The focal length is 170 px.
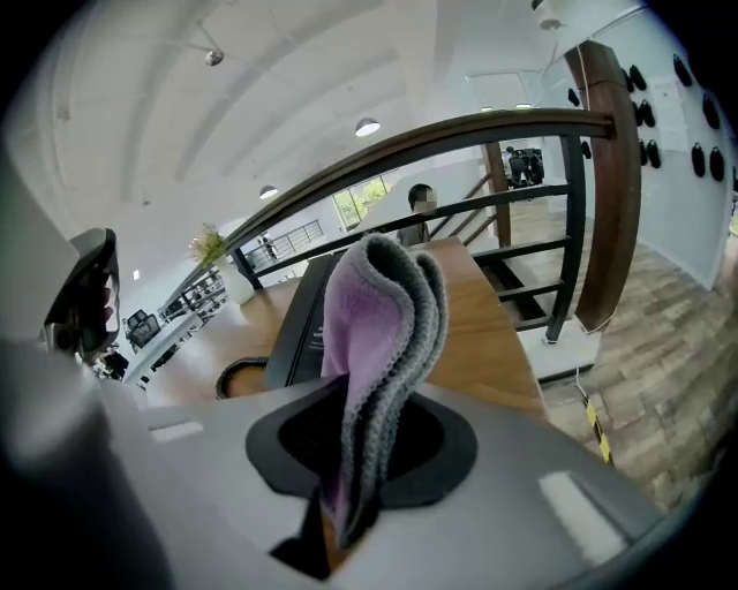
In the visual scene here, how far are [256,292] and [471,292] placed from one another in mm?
790

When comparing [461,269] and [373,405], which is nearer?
[373,405]

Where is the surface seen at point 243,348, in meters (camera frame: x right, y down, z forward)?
(-0.283, 0.129, 0.346)

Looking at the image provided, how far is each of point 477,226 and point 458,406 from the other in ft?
6.78

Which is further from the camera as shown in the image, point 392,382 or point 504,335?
point 504,335

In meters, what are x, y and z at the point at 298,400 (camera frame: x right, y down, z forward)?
(-0.031, 0.049, 0.069)

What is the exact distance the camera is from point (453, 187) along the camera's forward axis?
5.057ft

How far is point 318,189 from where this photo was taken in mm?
500

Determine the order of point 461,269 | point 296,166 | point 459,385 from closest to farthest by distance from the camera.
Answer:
point 459,385, point 461,269, point 296,166

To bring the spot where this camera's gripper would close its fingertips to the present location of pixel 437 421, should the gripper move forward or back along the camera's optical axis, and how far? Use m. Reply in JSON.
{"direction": "back", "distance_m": 0.049}

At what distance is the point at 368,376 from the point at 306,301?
0.531 ft

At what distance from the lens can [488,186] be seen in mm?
1413

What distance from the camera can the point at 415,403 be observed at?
6.9 cm

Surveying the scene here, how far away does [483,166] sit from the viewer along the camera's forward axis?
4.537 feet

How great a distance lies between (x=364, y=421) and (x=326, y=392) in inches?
0.88

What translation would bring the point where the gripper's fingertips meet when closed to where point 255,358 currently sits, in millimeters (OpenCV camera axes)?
(-182, 60, 153)

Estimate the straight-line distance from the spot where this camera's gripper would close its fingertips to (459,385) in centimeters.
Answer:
10.6

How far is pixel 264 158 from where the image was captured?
12.568 ft

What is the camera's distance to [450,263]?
32.4 cm

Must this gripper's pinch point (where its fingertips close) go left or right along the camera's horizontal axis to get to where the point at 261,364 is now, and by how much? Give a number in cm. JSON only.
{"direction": "left", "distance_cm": 16.9}

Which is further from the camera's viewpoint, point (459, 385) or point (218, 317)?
point (218, 317)

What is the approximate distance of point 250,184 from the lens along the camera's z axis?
4.45 metres

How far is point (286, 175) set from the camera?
4792mm

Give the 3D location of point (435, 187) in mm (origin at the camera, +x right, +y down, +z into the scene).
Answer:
(729, -1121, 1626)

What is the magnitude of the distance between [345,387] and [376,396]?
0.02 m

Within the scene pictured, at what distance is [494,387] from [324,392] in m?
0.15

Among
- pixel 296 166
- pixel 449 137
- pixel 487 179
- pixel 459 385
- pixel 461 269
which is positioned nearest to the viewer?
pixel 459 385
